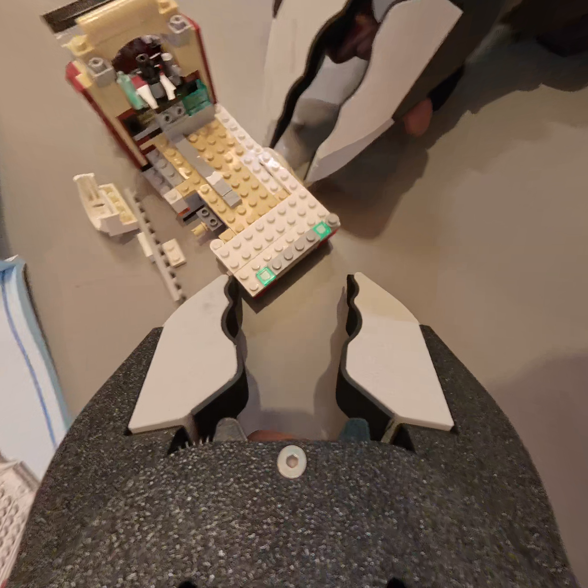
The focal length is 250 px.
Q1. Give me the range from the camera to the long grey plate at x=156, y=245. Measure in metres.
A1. 0.148 m

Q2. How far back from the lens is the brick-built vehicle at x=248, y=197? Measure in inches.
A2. 5.7 in

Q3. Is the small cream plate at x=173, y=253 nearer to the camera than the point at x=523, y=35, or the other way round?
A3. the small cream plate at x=173, y=253

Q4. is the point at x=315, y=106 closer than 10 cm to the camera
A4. nope

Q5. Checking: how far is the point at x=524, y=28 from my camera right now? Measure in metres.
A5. 0.181 m

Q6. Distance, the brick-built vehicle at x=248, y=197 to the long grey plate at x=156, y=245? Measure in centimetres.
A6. 6.3 cm

